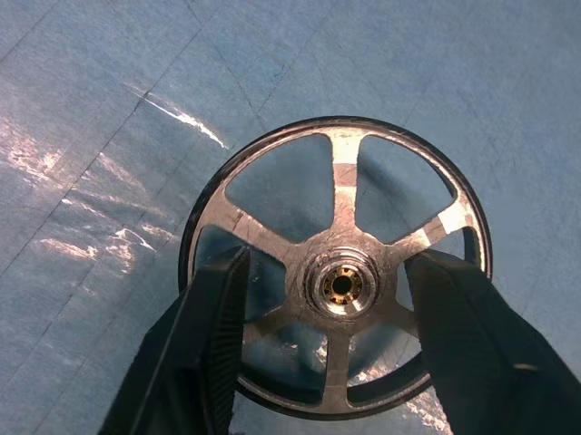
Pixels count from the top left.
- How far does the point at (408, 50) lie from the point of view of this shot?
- 14.8 centimeters
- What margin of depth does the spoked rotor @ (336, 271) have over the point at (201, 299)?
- 2.3 centimeters
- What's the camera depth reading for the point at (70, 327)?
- 10.8 centimeters
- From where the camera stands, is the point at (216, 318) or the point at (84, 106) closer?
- the point at (216, 318)
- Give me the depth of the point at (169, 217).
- 11.8 centimeters
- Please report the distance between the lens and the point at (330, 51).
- 14.0 centimeters
